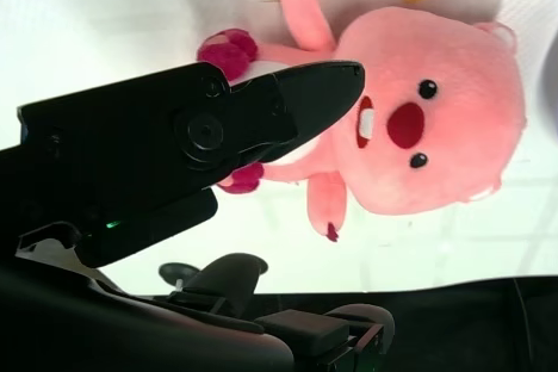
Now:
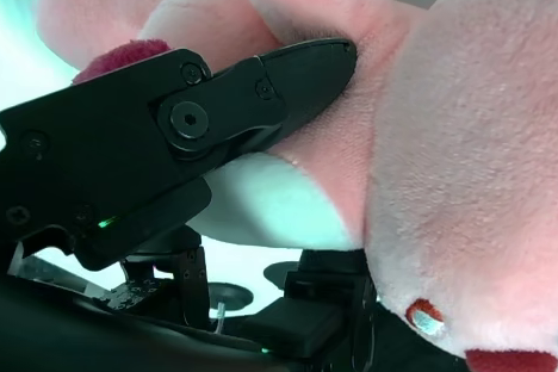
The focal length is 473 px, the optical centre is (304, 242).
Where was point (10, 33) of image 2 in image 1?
hidden
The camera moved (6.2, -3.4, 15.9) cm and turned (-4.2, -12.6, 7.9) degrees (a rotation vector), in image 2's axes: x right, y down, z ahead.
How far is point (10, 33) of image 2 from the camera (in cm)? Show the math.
Same point in image 1: hidden, so can't triangulate
Estimated depth: about 17.9 cm
